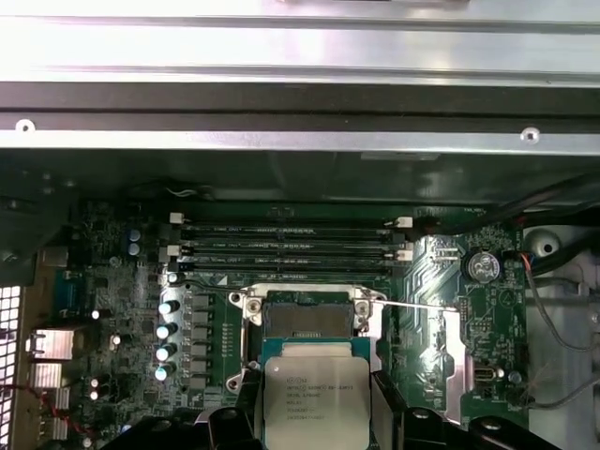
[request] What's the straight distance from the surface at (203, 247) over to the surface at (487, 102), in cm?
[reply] approximately 18.9cm
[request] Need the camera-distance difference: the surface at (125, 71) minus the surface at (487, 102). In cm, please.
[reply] approximately 18.0cm
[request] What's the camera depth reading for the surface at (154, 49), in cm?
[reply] approximately 27.9cm
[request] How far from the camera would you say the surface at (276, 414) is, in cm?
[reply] approximately 14.3cm
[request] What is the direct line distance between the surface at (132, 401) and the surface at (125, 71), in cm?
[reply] approximately 23.6cm
